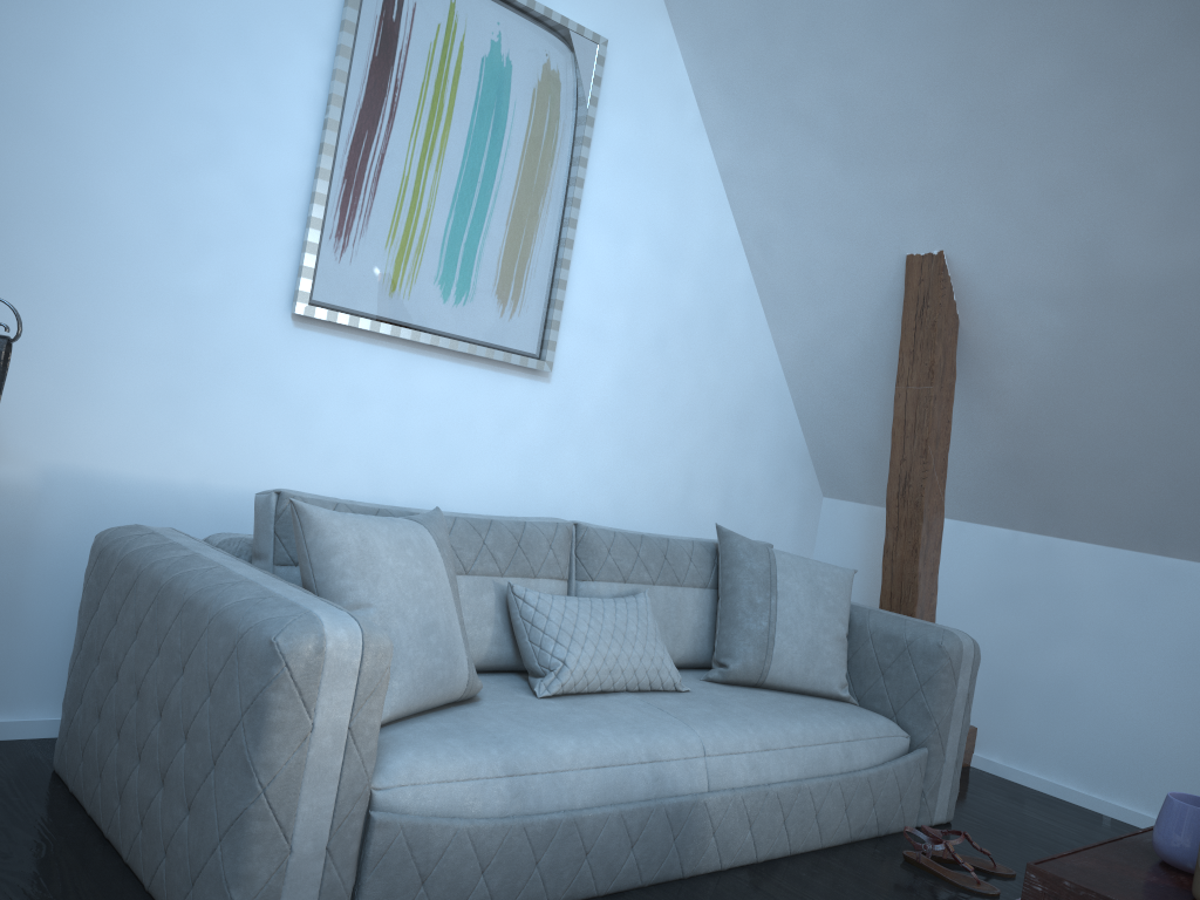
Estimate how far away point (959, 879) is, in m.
2.77
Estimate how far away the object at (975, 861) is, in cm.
294.8
